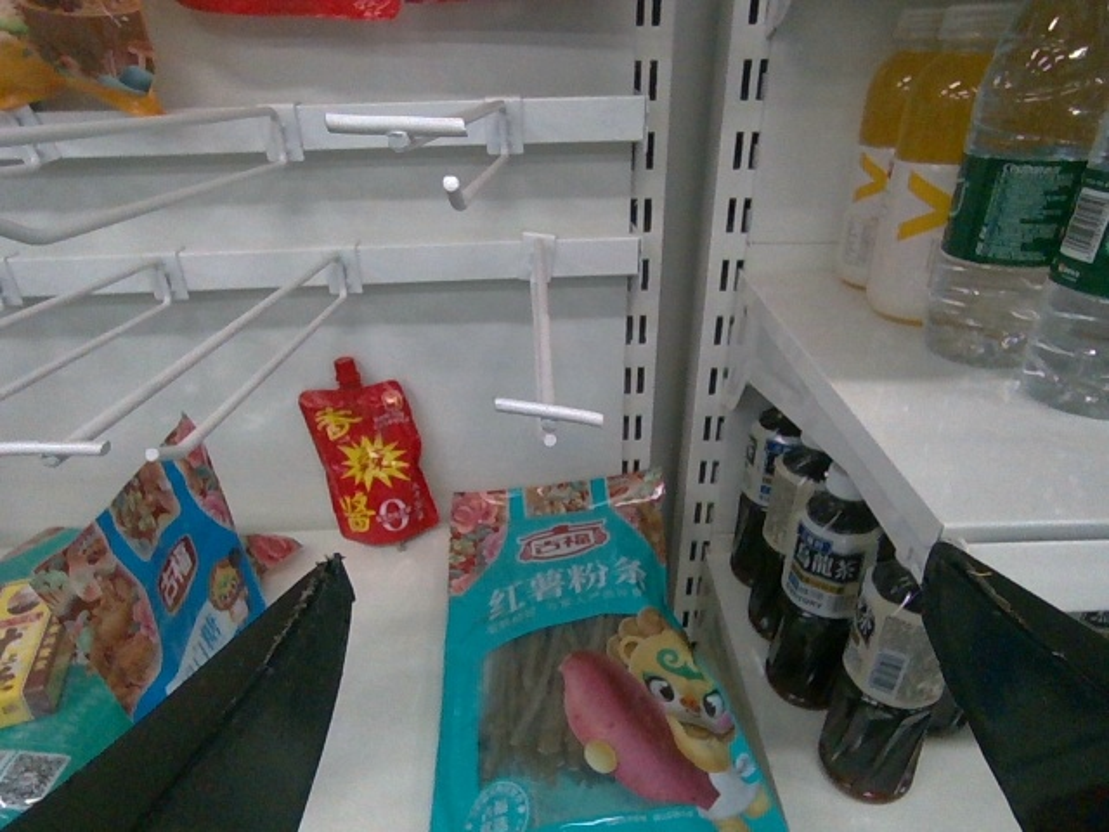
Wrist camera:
In the picture, does the path from the red pouch to the teal snack packet go down or up?
Answer:
Down.
Is the red pouch narrower than a width of 0.05 m? Yes or no?
Answer:
No.
In terms of the image's left and right, which way does the teal snack packet go to reach the red pouch?
Answer:
Left.
